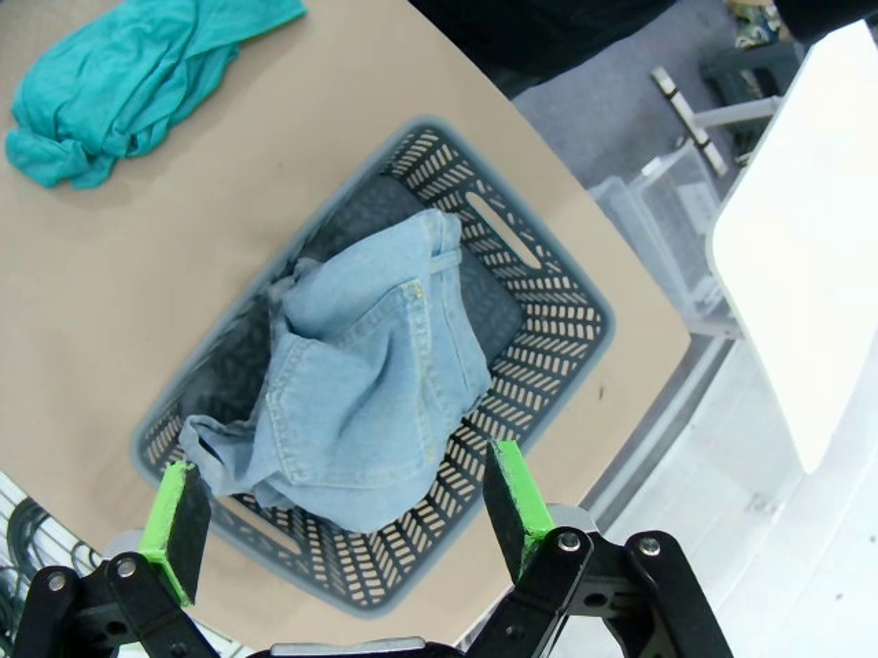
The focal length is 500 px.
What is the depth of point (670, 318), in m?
0.543
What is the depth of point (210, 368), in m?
0.382
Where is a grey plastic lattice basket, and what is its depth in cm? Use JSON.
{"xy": [541, 321], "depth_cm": 44.2}
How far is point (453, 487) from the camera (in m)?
0.373
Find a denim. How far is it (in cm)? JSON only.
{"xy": [376, 373], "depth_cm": 30.7}
